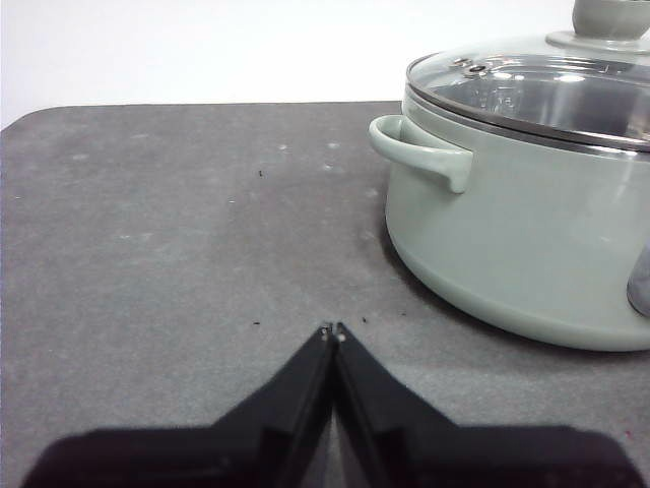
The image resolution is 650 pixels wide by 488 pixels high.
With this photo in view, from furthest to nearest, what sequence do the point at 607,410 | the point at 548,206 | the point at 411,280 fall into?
the point at 411,280 → the point at 607,410 → the point at 548,206

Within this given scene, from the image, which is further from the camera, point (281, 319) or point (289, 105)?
point (289, 105)

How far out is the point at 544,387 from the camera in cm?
26.4

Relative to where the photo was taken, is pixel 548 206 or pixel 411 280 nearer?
pixel 548 206

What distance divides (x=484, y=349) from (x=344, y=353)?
0.20 m

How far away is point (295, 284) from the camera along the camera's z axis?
0.34 meters

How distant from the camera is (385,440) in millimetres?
66

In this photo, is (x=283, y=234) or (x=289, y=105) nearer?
(x=283, y=234)

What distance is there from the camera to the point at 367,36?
73.1cm

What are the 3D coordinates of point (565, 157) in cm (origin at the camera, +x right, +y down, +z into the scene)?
(11.0, -4.1, 21.9)

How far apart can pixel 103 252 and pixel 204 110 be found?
15.29 inches

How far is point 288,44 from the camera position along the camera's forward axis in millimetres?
716

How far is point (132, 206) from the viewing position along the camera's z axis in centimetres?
43.4

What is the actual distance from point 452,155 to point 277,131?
415 millimetres

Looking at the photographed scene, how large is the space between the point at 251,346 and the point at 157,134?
1.366 ft

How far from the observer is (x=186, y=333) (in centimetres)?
29.4

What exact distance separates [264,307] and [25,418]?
14.4 centimetres

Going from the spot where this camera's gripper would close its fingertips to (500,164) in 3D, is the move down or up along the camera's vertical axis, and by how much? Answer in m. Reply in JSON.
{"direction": "up", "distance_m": 0.068}

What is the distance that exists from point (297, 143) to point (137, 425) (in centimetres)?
41.6

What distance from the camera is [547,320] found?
0.26 meters

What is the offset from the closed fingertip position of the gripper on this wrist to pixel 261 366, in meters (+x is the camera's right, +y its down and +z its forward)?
(-0.042, 0.045, 0.140)

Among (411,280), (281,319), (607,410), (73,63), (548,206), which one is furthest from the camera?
(73,63)

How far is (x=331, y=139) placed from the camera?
599 millimetres

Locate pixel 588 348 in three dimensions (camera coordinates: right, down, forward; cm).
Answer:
(14.7, 6.0, 26.6)

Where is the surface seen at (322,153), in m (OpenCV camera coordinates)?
(-0.012, -0.111, 0.561)

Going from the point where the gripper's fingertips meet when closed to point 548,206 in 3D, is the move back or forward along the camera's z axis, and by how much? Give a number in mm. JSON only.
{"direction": "forward", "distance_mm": 99}

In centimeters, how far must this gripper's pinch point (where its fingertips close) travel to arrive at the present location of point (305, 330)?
16.9
